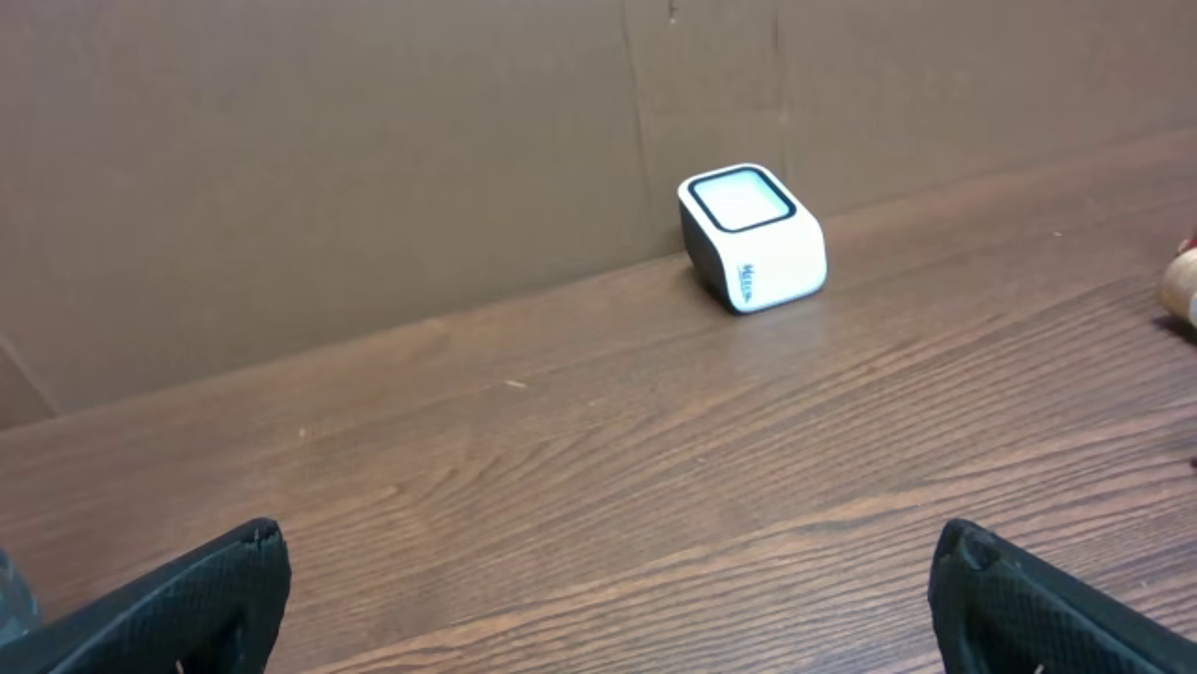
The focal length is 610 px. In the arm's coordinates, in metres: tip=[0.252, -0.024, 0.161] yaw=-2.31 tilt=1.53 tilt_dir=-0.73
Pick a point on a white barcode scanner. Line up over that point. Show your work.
White barcode scanner: pixel (750, 231)
Spot straight below the gripper: below the picture
Gap right in the picture ≈ 0.102 m
Gap up in the picture ≈ 0.406 m
Picture right, in the arm's axes = (cos(yaw), sin(yaw)) = (cos(-2.31), sin(-2.31)) = (-0.674, -0.739)
Picture up, in the arm's axes = (-sin(yaw), cos(yaw)) = (0.739, -0.674)
Move = gap right × picture right + gap up × picture up = 0.102 × (-0.674, -0.739) + 0.406 × (0.739, -0.674) = (0.231, -0.349) m
New position = tip + move = (0.252, -0.024) + (0.231, -0.349) = (0.483, -0.373) m
Distance to move = √(0.231² + (-0.349)²) = 0.419 m
Lined up before the move (within 0.02 m)? 0.419 ≥ 0.02, so no
